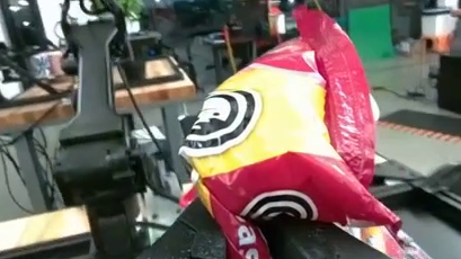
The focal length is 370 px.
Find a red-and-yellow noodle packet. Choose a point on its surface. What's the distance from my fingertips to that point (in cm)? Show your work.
Where the fingertips would meet: at (250, 197), depth ~ 10.9 cm
Red-and-yellow noodle packet: at (283, 145), depth ~ 7.8 cm
Ahead = object depth - fingertip depth = 7.8 - 10.9 = -3.1 cm
Right of the fingertips ~ 0.4 cm
Down from the fingertips ~ -1.6 cm
Distance = sqrt(ahead**2 + right**2 + down**2) = sqrt((-3.1)**2 + 0.4**2 + (-1.6)**2) = 3.5 cm
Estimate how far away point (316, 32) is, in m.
0.10
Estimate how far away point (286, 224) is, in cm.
7.5
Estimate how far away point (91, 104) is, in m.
0.40
